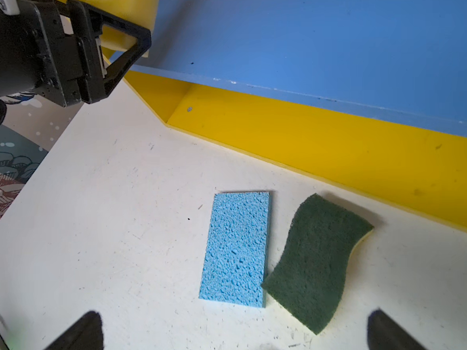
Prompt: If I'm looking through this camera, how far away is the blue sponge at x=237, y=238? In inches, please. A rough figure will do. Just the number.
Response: 12

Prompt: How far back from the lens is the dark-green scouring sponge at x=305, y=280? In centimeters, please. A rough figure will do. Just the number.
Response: 26

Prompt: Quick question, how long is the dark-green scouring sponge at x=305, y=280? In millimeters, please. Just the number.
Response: 109

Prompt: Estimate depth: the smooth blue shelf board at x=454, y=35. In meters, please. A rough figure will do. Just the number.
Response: 0.18

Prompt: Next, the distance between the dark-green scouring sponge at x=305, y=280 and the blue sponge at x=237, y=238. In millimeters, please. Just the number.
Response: 89

